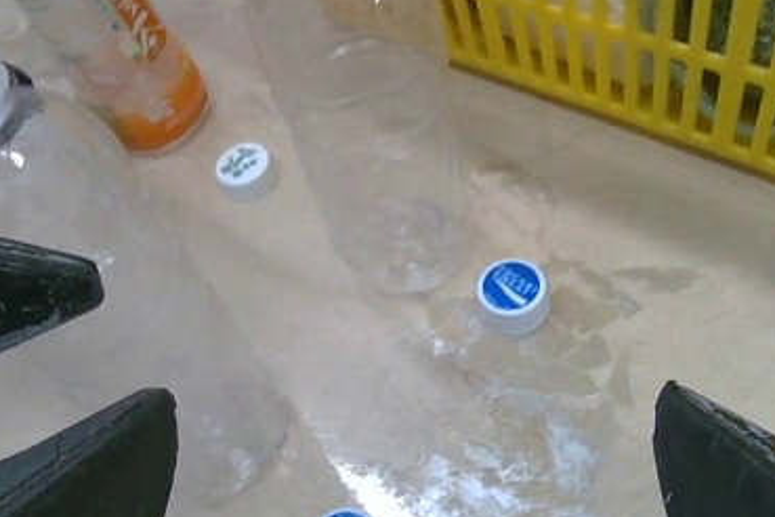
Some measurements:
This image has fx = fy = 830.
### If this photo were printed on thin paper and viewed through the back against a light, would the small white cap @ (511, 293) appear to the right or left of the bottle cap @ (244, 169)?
left

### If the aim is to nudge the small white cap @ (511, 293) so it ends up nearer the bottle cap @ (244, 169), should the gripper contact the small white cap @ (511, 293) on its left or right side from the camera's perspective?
right

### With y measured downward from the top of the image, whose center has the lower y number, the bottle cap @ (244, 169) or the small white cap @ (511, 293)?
the bottle cap

